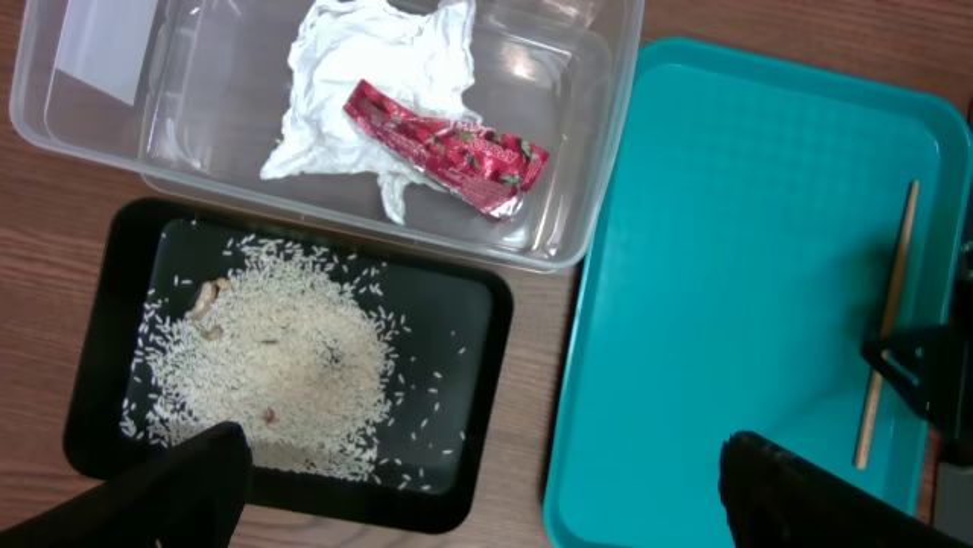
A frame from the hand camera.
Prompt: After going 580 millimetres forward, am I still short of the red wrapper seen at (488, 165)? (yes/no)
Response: No.

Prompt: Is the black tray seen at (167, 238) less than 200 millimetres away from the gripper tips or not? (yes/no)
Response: No.

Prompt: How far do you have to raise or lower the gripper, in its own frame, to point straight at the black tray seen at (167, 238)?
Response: Down: 60 millimetres.

